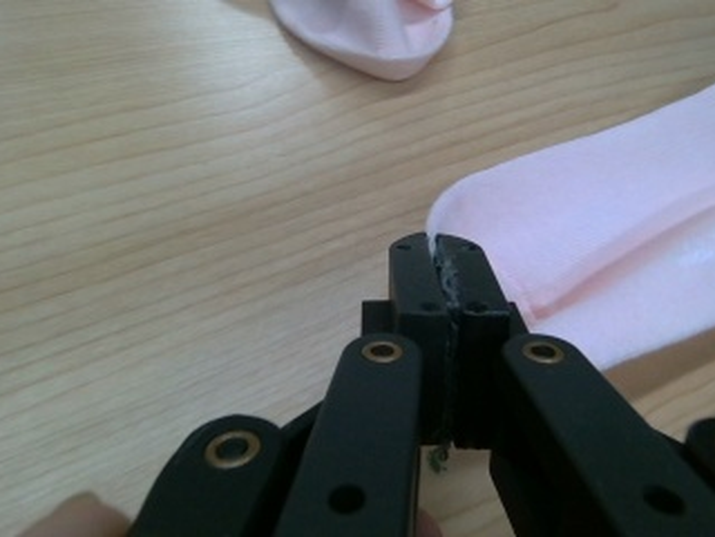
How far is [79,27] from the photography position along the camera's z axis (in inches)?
6.40

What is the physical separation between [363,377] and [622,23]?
208mm

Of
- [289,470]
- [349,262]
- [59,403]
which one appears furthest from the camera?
[349,262]

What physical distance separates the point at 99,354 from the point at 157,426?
21 mm

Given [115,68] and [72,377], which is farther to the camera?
[115,68]

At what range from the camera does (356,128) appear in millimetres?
150

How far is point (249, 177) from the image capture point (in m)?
0.137

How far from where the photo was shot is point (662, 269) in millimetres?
119

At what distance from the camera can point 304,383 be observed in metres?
0.108

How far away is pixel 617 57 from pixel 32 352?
0.705 feet

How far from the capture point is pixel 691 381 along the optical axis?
116 mm

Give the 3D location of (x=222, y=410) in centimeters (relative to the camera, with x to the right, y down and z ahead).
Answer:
(-2.8, 3.0, 10.4)

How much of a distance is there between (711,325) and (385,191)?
0.297 ft

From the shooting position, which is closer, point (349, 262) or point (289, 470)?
point (289, 470)

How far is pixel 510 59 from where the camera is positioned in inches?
6.94

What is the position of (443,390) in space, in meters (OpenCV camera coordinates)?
(0.014, 0.020, 0.079)

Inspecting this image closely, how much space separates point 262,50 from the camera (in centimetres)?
16.5

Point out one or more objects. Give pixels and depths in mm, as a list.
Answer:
- sock (669, 211): 133 mm
